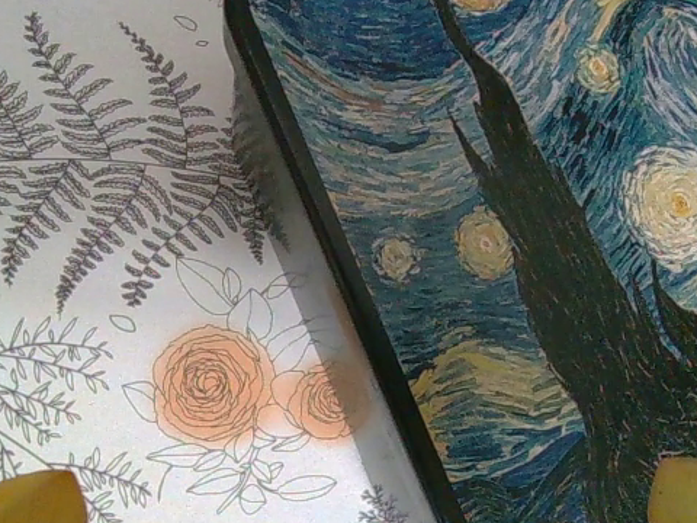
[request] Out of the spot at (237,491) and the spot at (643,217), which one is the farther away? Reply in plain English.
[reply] The spot at (237,491) is further away.
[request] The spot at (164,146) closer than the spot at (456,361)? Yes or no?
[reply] No
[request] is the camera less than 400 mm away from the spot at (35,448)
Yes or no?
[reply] Yes
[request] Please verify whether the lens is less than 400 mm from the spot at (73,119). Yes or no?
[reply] Yes
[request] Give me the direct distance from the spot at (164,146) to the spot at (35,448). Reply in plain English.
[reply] Close to 109 mm.
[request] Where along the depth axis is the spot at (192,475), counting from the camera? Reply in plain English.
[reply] I'd estimate 187 mm.
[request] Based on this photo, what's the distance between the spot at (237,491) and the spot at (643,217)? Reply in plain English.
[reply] Looks like 151 mm.
